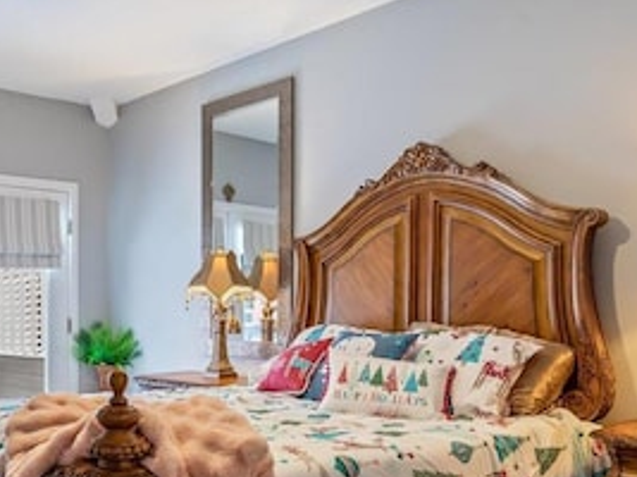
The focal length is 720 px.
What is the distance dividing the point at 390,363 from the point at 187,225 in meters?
2.40

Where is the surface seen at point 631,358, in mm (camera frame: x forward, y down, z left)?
(3280, 515, -1236)

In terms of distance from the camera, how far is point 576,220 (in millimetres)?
3367

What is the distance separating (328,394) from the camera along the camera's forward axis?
3169mm

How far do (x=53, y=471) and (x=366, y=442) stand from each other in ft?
3.55

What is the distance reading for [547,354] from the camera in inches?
126

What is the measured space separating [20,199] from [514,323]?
358cm

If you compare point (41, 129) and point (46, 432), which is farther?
point (41, 129)

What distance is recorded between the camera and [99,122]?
571cm

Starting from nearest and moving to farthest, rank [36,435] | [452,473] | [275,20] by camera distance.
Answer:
[36,435], [452,473], [275,20]

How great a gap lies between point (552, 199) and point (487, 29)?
89 cm

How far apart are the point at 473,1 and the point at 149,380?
8.49 ft

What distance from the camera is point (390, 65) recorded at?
4147mm

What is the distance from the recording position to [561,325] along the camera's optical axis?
131 inches

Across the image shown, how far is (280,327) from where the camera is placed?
14.5 feet

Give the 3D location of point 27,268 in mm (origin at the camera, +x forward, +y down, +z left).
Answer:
(5176, 207, 2198)

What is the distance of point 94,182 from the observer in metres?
5.70

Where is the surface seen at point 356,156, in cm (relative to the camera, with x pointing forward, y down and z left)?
(422, -44, -18)

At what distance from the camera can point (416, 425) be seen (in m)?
2.71

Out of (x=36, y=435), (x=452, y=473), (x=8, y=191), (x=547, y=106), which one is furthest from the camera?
(x=8, y=191)

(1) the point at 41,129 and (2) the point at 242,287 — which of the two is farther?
(1) the point at 41,129

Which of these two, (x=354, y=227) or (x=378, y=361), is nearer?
(x=378, y=361)

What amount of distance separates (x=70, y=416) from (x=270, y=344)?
2715mm
